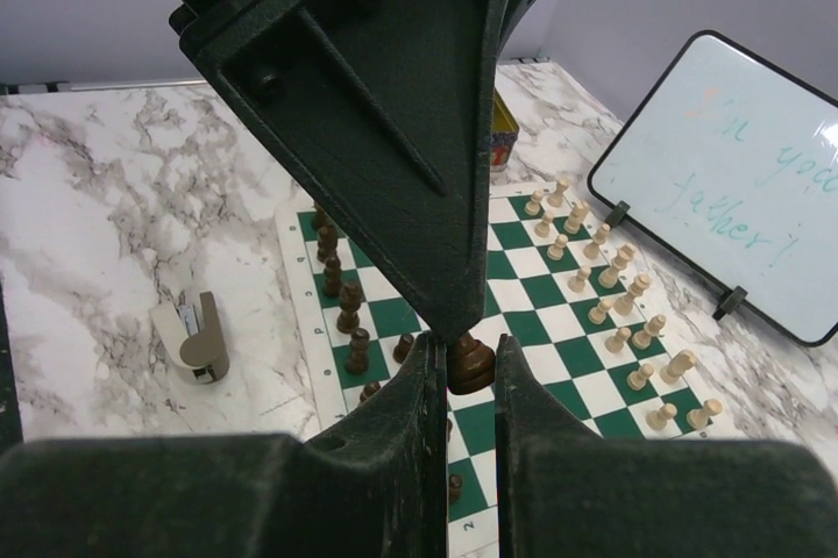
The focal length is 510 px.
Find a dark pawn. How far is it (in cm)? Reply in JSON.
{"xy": [470, 359], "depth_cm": 13.1}
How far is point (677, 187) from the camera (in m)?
0.542
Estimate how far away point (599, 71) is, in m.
0.766
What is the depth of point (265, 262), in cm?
42.3
